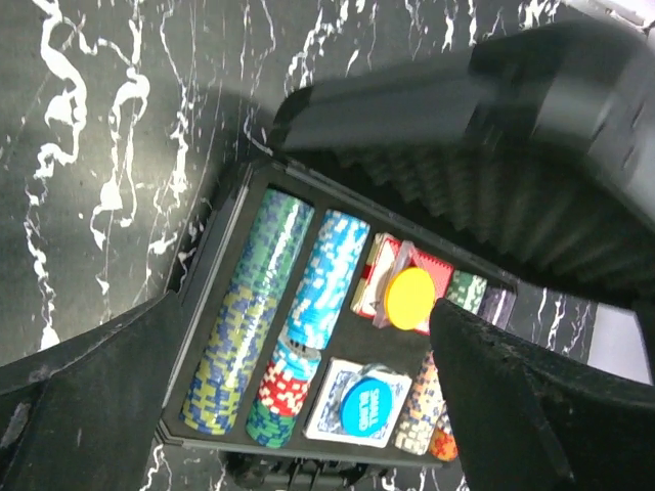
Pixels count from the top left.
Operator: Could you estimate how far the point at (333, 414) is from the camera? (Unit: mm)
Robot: 354 mm
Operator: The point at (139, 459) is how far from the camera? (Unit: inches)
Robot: 4 in
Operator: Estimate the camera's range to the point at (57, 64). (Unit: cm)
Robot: 27 cm
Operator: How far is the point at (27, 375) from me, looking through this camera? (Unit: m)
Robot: 0.08 m
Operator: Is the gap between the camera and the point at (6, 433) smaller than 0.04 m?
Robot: no
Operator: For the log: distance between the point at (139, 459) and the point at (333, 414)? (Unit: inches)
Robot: 10 in
